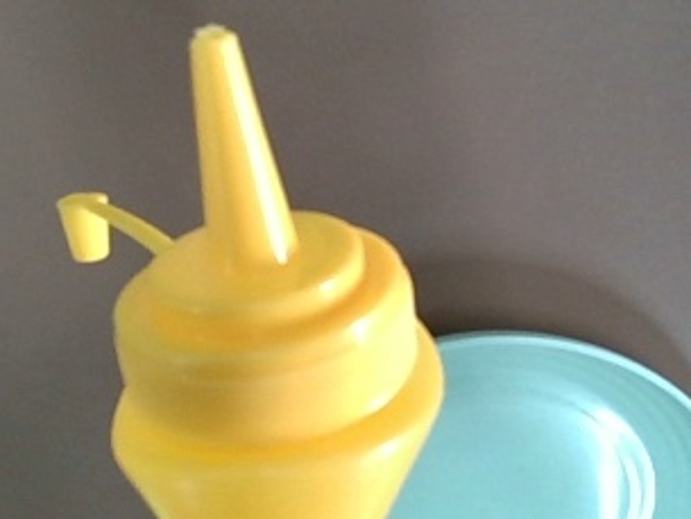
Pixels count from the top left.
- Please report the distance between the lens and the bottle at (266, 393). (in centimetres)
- 9.9 cm from the camera.
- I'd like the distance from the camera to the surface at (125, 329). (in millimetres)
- Somewhere near 107 mm.
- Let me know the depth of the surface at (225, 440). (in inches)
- 3.9 in from the camera.
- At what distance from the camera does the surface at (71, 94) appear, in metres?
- Roughly 0.311 m.
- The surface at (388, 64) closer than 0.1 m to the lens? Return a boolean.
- false
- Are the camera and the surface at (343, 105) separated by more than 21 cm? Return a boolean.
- true
